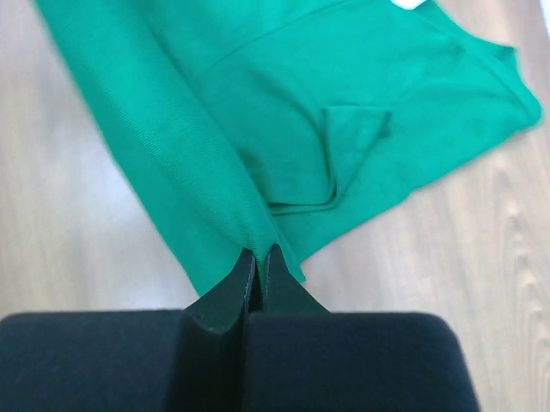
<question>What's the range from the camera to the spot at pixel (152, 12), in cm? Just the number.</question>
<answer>24.6</answer>
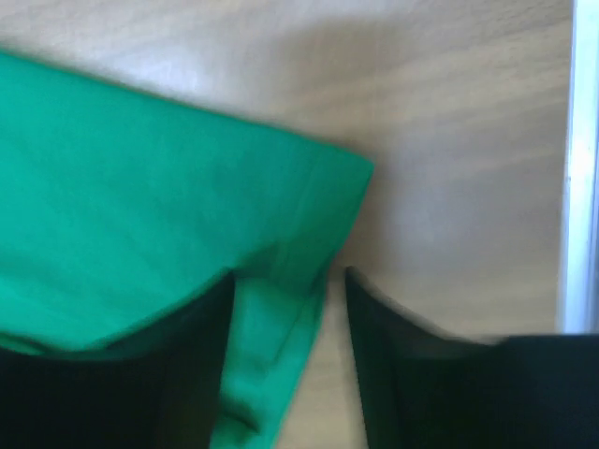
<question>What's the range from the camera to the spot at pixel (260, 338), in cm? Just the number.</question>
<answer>16.5</answer>
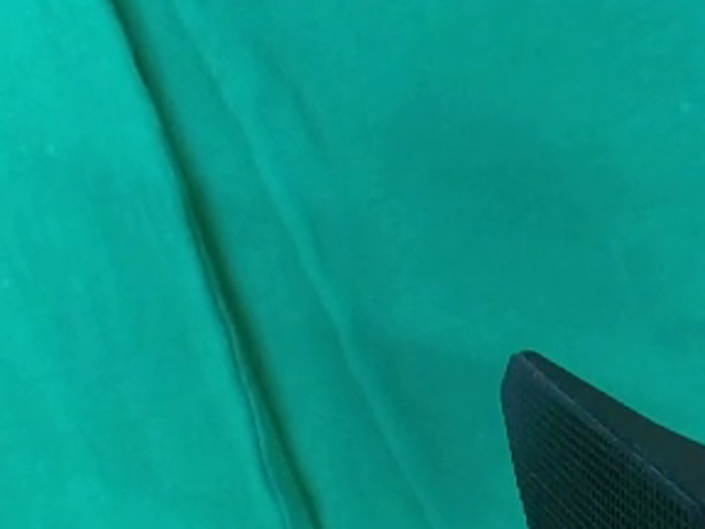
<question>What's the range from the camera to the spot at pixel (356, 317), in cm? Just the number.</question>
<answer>24.6</answer>
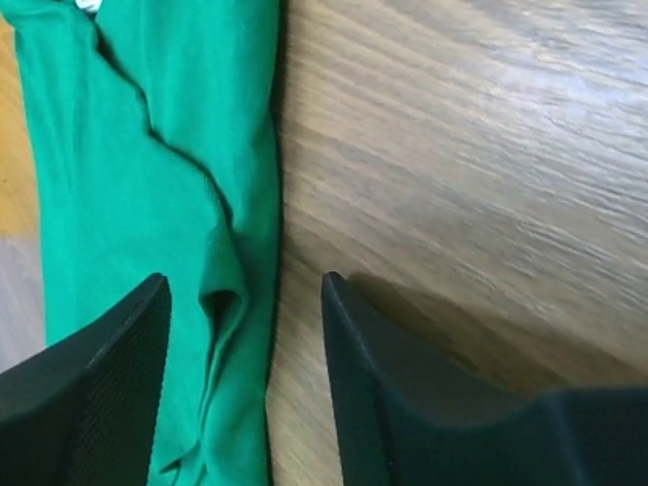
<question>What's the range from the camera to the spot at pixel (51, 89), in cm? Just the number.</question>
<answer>28.5</answer>
